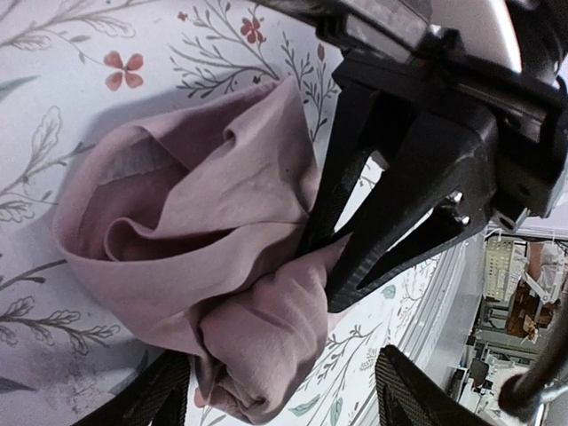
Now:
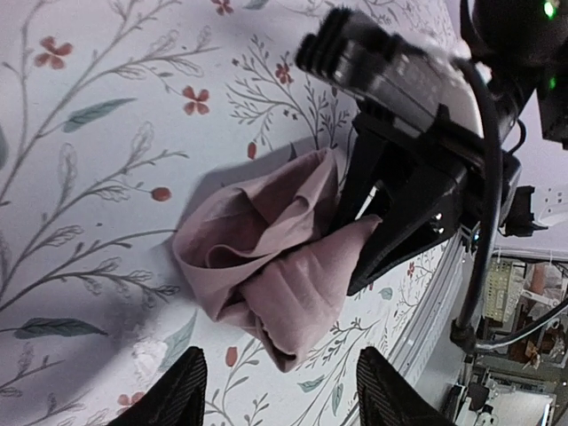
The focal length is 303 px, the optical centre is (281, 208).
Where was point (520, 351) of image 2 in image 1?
[518, 325]
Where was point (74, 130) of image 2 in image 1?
out of view
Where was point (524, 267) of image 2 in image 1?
[524, 245]
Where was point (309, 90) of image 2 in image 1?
[287, 51]
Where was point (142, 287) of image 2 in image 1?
[68, 331]
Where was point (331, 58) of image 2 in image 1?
moved
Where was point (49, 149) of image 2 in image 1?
out of view
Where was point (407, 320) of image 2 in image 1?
[412, 316]
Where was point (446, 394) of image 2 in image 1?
[450, 379]
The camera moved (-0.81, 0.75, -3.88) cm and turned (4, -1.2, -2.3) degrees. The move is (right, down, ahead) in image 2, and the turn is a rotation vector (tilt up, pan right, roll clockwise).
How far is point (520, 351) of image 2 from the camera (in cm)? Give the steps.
Match in image 1: (518, 325)
Lens distortion: too large to triangulate
Depth: about 292.0 cm
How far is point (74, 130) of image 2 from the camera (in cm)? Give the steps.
Match in image 1: out of view, so can't triangulate
Depth: about 8.6 cm
